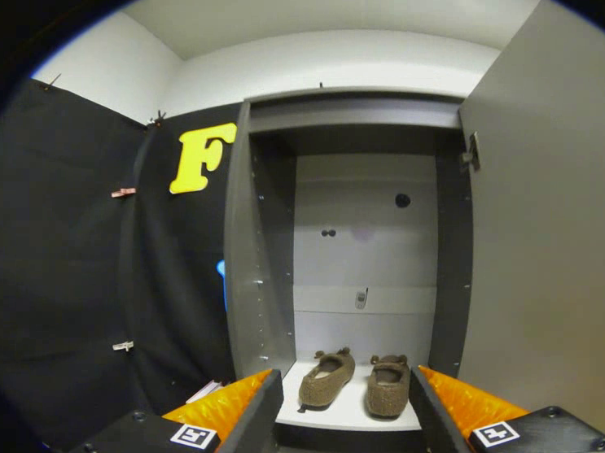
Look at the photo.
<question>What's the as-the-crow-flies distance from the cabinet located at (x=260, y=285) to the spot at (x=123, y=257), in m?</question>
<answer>A string stretched from the cabinet located at (x=260, y=285) to the spot at (x=123, y=257) would measure 0.707 m.</answer>
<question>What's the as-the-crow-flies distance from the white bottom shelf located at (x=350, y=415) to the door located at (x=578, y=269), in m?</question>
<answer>A string stretched from the white bottom shelf located at (x=350, y=415) to the door located at (x=578, y=269) would measure 0.414 m.</answer>
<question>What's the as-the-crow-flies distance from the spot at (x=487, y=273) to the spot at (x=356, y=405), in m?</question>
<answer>A string stretched from the spot at (x=487, y=273) to the spot at (x=356, y=405) would measure 0.342 m.</answer>
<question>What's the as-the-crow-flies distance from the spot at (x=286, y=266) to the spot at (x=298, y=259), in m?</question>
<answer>A string stretched from the spot at (x=286, y=266) to the spot at (x=298, y=259) would measure 0.060 m.</answer>
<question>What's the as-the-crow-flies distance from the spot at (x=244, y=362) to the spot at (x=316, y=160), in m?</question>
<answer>A string stretched from the spot at (x=244, y=362) to the spot at (x=316, y=160) would measure 0.534 m.</answer>
